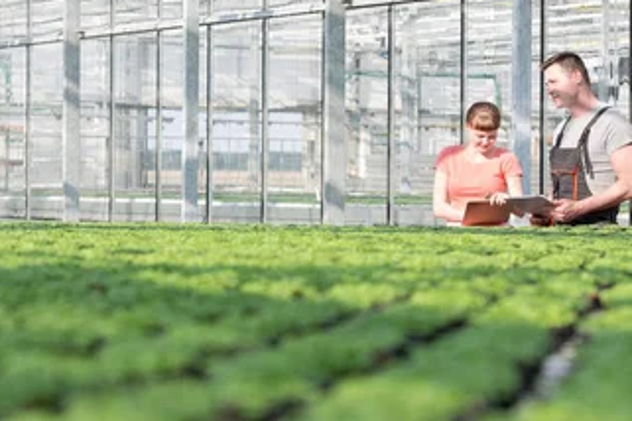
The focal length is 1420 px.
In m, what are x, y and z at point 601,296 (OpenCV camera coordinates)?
(1.17, 0.35, 5.77)

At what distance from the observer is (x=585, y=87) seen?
901cm

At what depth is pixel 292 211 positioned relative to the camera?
2155 cm

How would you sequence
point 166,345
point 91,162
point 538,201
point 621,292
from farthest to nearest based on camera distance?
point 91,162 > point 538,201 > point 621,292 > point 166,345

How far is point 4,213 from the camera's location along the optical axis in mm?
24576

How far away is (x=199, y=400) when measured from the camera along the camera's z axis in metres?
3.22

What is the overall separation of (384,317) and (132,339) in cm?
97

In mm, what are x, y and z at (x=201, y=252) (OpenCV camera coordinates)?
(-655, 243, 8192)

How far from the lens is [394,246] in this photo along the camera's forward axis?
878 cm

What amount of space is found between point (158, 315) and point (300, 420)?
6.25 feet

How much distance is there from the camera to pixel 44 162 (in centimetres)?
2704

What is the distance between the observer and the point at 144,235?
10.8 m

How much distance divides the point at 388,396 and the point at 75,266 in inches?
166

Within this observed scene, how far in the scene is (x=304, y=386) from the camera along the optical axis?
3.49m

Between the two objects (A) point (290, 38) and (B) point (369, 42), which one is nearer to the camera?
(A) point (290, 38)

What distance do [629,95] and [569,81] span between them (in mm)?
5738

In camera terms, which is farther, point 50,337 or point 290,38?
point 290,38

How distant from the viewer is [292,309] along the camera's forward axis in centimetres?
511

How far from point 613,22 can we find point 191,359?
25.4 meters

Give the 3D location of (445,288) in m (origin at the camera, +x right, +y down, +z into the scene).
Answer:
(0.55, 0.33, 5.97)

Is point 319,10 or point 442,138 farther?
point 442,138

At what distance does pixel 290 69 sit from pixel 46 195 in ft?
22.1

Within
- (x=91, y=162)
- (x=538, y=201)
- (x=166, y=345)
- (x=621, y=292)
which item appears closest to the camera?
(x=166, y=345)
